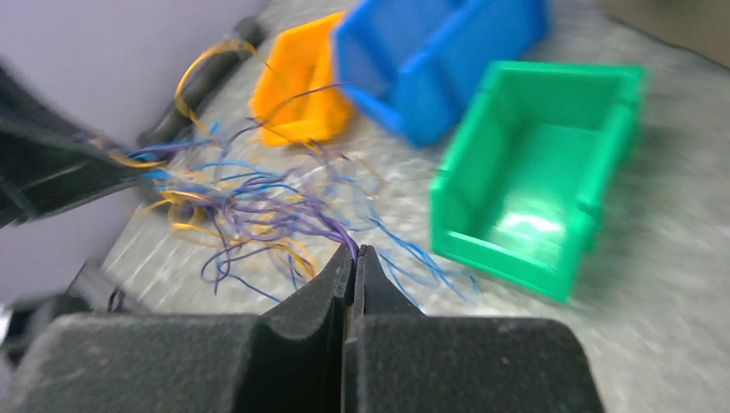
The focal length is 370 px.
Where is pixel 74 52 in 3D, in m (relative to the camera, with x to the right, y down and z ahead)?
(-0.510, -0.260, 0.633)

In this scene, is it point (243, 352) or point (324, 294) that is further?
point (324, 294)

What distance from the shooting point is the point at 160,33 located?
0.731 metres

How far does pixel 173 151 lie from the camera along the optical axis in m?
0.733

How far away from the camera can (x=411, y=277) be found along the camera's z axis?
0.375 meters

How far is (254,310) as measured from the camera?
454mm

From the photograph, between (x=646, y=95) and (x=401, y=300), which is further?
(x=646, y=95)

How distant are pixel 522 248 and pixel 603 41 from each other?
24.6 centimetres

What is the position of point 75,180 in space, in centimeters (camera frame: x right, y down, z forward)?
(-20.2, -1.7, 25.2)

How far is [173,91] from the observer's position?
770mm

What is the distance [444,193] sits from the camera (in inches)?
12.51

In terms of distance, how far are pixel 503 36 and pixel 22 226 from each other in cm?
79.4

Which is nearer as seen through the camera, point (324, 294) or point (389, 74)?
point (324, 294)

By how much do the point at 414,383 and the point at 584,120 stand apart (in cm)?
38.0

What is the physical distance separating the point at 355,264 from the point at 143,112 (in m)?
0.787

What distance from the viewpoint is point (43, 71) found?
0.607 m

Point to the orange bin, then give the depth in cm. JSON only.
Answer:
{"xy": [296, 77], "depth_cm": 59.2}

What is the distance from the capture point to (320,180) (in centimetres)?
50.1
